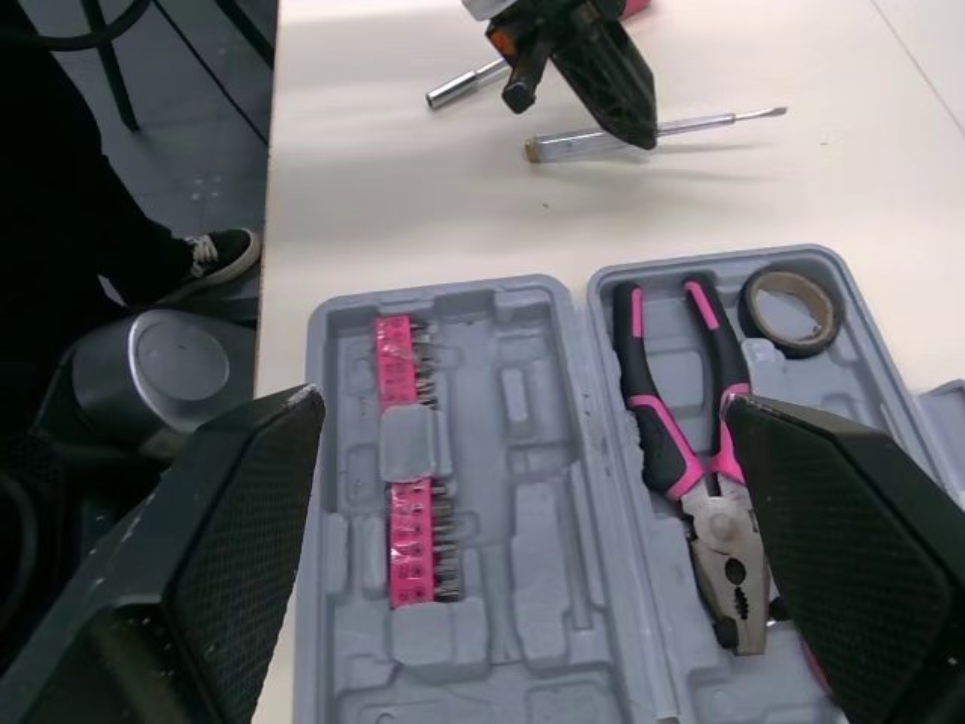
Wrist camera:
Panning which way, right or left, would be a mistake if you want the tape roll centred in the shot? Answer in JSON.
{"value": "left"}

Tapping the pink bit strip on its left side as the camera sees it: will that move the pink bit strip away from the tape roll? Answer in JSON.
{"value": "no"}

